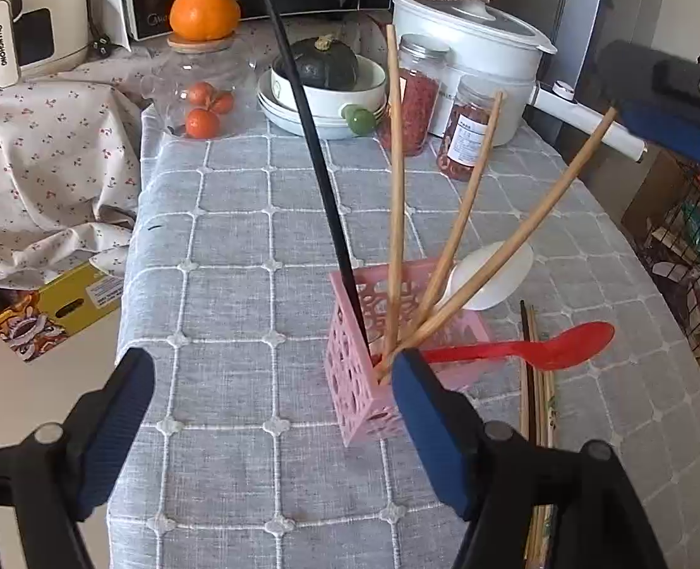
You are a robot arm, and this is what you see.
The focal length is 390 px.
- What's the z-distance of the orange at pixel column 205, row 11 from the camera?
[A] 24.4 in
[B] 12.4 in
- B
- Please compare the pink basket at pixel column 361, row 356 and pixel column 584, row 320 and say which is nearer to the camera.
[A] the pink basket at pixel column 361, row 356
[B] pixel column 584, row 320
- A
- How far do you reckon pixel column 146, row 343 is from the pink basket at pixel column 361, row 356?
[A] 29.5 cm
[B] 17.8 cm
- B
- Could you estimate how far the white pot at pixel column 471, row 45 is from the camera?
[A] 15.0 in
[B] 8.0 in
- A
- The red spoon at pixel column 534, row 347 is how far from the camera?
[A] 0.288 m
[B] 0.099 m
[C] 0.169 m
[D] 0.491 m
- C
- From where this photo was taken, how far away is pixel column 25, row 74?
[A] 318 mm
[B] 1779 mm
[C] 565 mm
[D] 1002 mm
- A
